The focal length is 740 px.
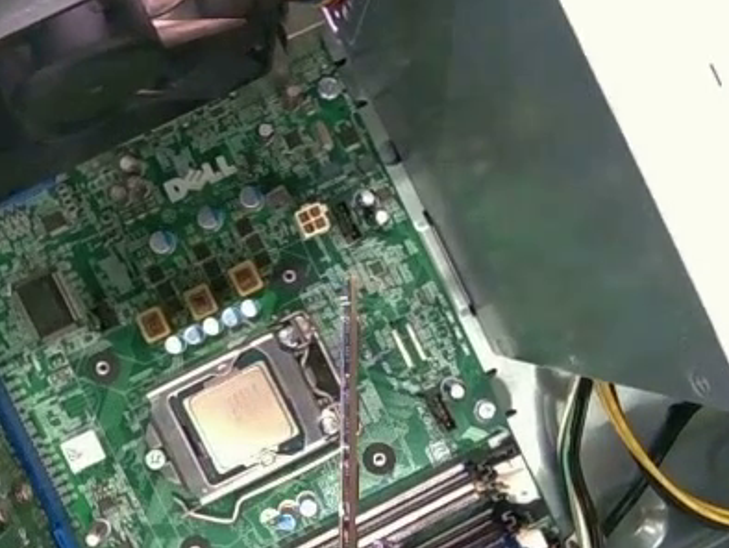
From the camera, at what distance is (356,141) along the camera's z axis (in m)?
0.273

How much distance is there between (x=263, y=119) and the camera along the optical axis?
27.0 centimetres

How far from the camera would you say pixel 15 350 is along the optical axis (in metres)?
0.252

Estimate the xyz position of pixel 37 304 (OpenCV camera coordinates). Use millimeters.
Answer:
(-117, 11, 254)

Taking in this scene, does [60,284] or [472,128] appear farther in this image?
[60,284]

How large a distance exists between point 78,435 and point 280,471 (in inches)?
2.91

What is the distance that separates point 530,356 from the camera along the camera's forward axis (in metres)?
0.251

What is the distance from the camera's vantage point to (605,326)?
0.183 metres

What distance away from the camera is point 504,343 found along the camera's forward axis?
0.270 meters

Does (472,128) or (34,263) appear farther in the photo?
(34,263)

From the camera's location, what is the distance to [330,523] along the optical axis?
0.265 metres

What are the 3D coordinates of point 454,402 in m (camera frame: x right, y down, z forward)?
(0.033, 0.048, 0.275)

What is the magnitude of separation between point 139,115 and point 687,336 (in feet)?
0.488

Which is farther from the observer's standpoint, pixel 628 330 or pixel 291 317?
pixel 291 317

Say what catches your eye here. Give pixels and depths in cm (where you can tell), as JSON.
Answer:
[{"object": "black fan", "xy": [28, 34]}, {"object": "grey power supply", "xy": [676, 89], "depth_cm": 13.9}]

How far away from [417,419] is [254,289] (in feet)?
0.253

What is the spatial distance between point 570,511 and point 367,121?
168mm

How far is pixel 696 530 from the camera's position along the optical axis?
297mm
